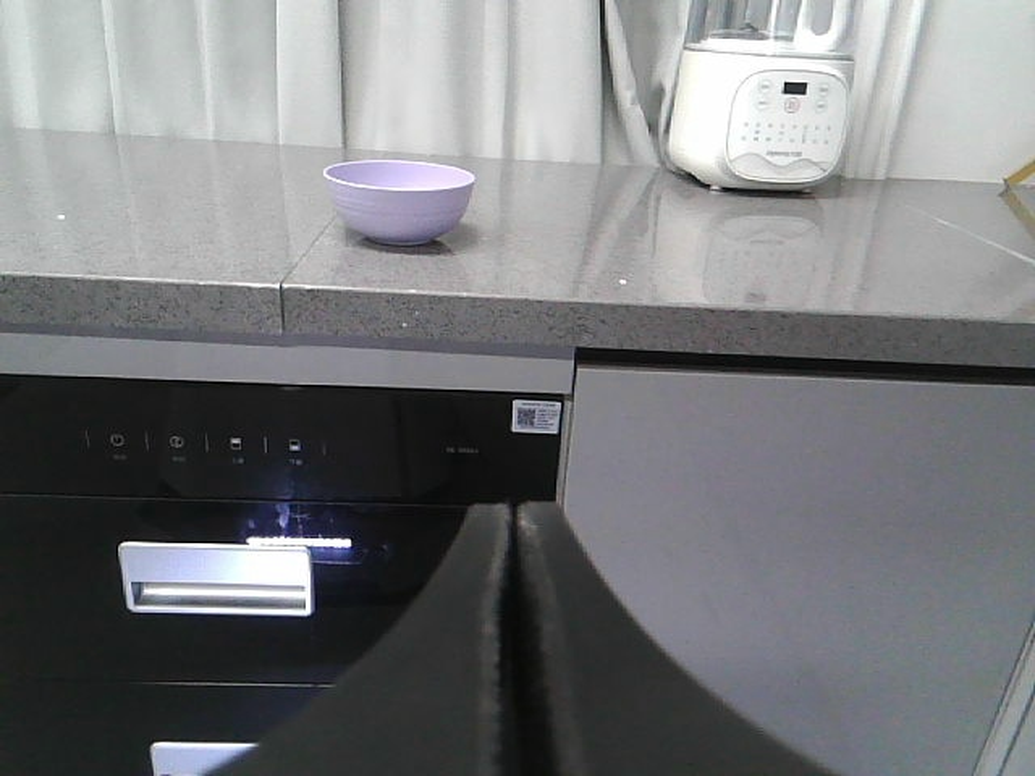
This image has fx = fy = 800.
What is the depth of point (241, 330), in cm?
60.2
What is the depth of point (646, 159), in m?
1.20
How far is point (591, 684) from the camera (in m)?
0.07
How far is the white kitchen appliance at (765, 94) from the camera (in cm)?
99.4
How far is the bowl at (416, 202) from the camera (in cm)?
67.0
